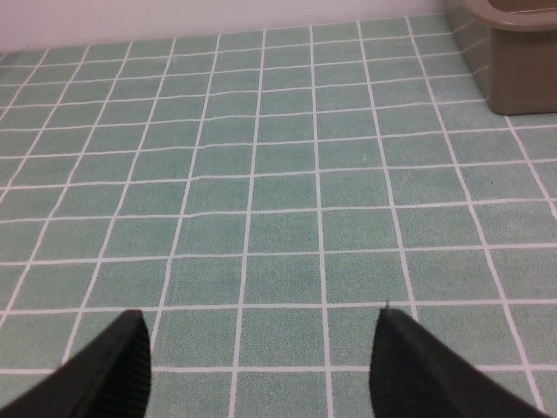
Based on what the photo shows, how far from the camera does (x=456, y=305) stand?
0.302m

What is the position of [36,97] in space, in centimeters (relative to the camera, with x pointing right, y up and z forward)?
(-24.8, 11.5, 52.8)

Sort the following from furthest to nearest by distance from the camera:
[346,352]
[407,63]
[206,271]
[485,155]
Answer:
[407,63], [485,155], [206,271], [346,352]

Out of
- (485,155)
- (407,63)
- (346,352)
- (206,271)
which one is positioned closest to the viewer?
(346,352)

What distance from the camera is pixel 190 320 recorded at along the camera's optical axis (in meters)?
0.310

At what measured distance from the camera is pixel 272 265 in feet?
1.100

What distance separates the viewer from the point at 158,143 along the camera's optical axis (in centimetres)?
45.0

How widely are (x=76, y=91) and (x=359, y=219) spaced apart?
1.110ft

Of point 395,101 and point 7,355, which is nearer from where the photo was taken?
point 7,355

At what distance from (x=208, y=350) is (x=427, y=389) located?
22.1 cm

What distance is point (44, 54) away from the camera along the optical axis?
1.967ft

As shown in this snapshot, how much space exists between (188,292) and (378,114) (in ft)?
0.747

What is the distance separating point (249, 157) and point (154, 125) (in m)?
0.108

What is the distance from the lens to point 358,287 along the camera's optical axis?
0.317 meters

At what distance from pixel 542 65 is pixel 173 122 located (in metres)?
0.295

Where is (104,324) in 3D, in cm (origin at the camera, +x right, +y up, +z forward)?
(-10.7, -7.1, 31.5)

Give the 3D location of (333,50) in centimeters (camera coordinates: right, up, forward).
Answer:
(5.6, 16.1, 54.0)

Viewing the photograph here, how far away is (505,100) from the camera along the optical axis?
1.363 ft

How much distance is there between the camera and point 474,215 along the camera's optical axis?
1.155 ft

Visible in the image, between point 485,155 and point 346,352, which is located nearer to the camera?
point 346,352

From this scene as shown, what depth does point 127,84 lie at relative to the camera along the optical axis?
0.531 meters

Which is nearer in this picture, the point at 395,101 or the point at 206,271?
the point at 206,271

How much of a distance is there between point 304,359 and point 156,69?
1.239 ft
